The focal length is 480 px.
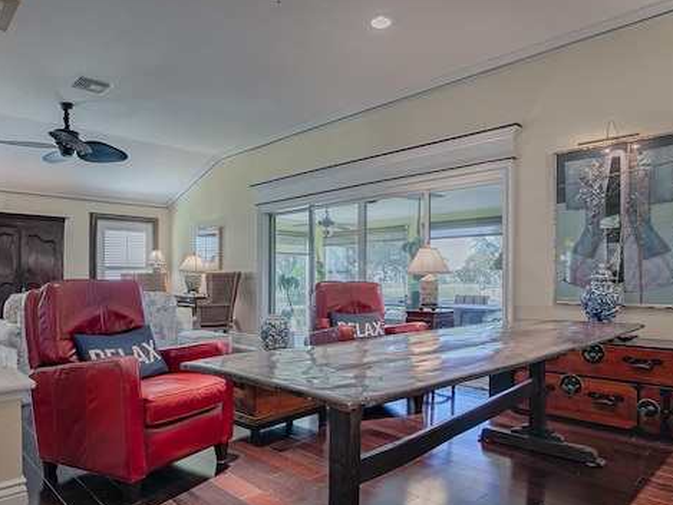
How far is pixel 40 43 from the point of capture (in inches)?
165

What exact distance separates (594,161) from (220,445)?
3.47 m

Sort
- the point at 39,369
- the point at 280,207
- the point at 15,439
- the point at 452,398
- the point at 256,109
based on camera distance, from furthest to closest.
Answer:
1. the point at 280,207
2. the point at 256,109
3. the point at 452,398
4. the point at 39,369
5. the point at 15,439

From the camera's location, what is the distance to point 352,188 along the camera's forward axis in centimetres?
581

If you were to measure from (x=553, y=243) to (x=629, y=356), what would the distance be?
1152mm

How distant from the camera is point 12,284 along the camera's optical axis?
7500 millimetres

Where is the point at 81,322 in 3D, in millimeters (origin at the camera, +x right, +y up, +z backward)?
(-1496, -412, -2817)

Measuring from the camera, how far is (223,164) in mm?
8012

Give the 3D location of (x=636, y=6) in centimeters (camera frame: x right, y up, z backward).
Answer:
(214, 175, -356)

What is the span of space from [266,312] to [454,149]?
3.61 m

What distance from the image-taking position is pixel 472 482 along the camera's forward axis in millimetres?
2516

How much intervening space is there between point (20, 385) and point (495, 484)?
2.38 metres

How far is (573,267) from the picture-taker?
3.93 metres

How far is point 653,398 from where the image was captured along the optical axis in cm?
314

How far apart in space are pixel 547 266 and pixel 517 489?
219 centimetres

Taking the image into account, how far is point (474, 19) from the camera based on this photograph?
375 cm

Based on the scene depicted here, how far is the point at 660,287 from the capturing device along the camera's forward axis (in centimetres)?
353

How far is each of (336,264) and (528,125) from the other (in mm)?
2867

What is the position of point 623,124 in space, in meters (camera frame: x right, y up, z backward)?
(2.21, 0.98, -3.77)

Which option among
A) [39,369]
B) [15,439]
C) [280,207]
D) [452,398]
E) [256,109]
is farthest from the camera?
[280,207]

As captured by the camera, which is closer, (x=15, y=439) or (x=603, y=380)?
(x=15, y=439)

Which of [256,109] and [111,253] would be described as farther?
[111,253]

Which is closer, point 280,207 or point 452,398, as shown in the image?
point 452,398
